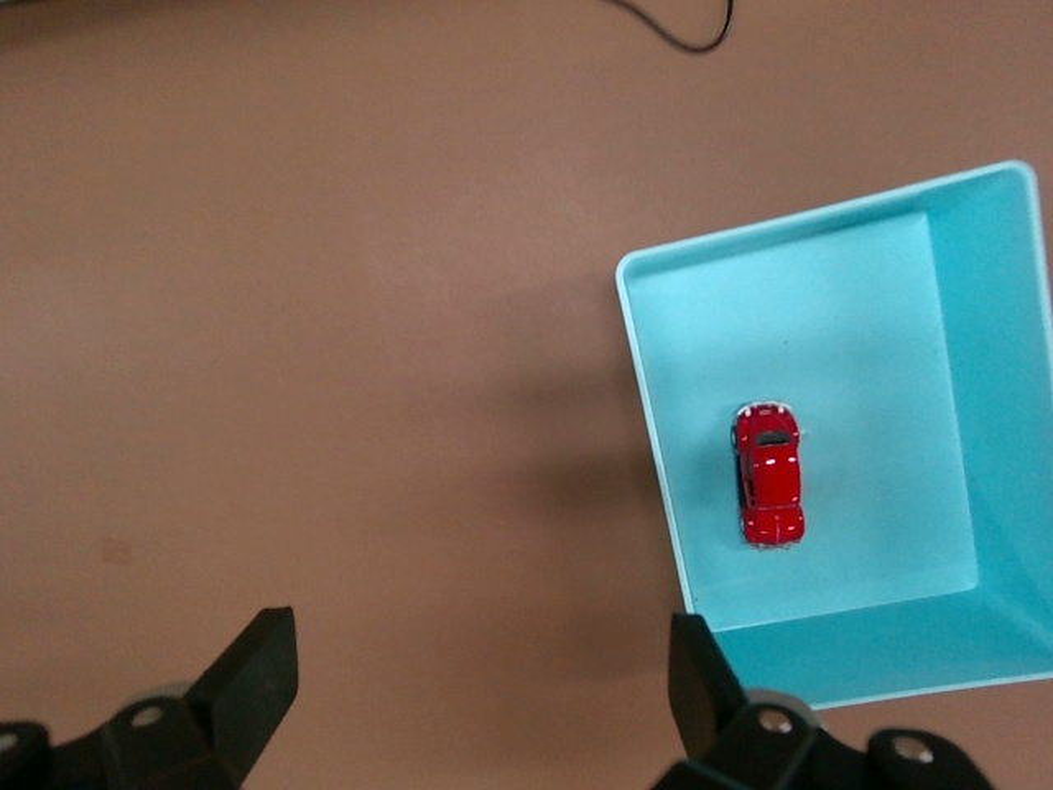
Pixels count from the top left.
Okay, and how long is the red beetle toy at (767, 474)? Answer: Best guess, 0.107 m.
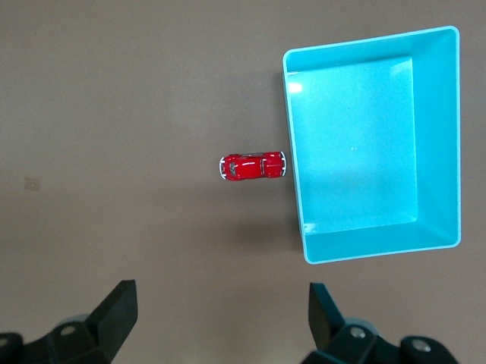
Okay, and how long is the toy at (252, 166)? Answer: Best guess, 0.116 m.
